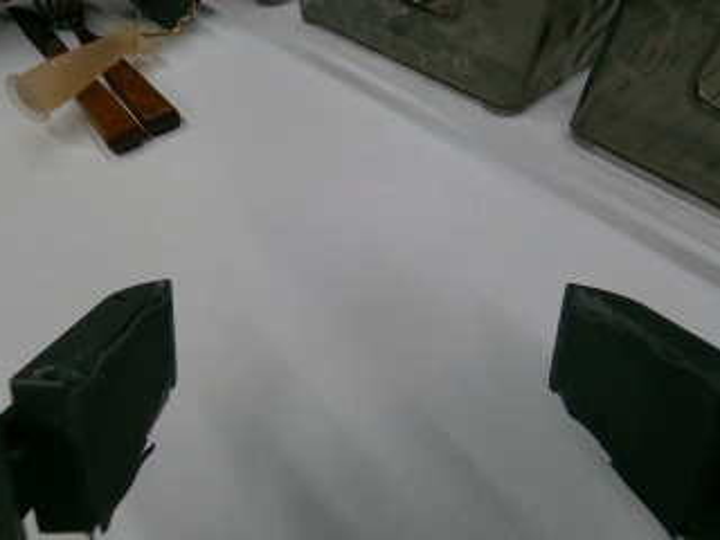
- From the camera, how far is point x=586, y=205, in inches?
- roughly 7.1in
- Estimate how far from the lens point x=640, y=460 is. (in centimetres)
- roughly 8.0cm
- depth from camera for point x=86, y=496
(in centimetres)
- roughly 6.0cm
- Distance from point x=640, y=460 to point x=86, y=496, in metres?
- roughly 0.081m
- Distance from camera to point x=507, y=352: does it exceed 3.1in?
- yes
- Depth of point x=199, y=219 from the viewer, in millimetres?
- roughly 177mm
